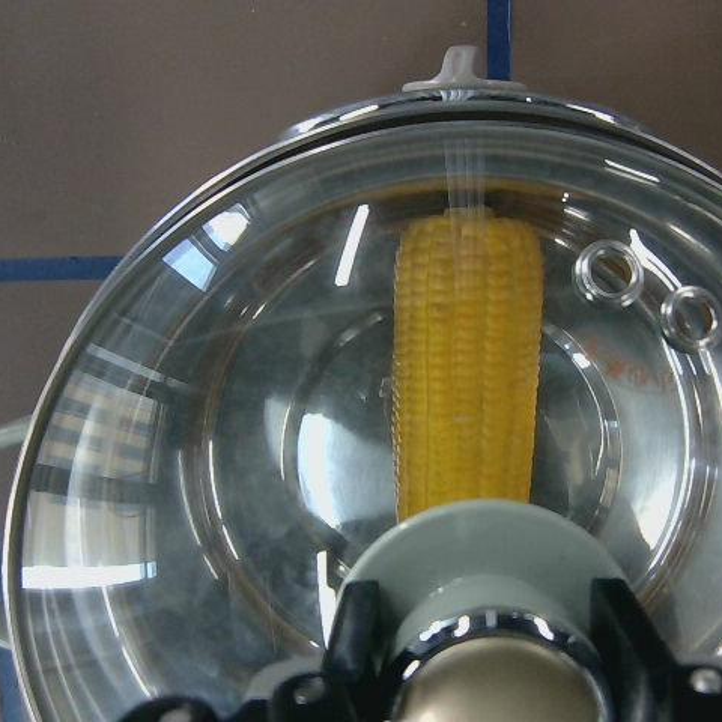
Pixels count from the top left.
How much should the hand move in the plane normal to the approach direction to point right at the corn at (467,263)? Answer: 0.1 in left, 3.3 in up
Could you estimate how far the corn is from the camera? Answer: 8.4 in
